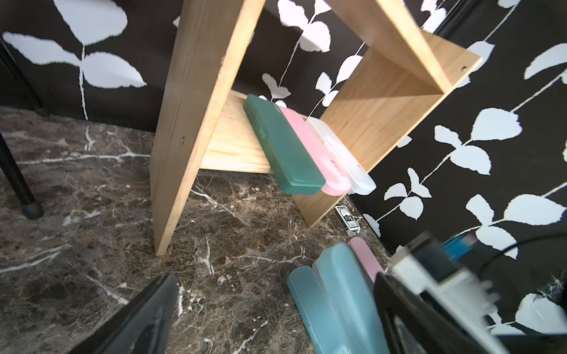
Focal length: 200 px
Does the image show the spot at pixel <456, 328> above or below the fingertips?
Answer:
below
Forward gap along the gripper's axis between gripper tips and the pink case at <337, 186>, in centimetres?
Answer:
approx. 21.1 cm
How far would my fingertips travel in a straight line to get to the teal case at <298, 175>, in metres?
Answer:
approx. 0.174 m
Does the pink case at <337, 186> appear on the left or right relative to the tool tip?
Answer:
right
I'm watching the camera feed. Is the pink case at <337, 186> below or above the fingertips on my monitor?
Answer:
above
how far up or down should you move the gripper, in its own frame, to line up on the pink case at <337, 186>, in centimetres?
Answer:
down: 7.4 cm
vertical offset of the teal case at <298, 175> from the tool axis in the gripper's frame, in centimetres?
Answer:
down: 3.3 cm
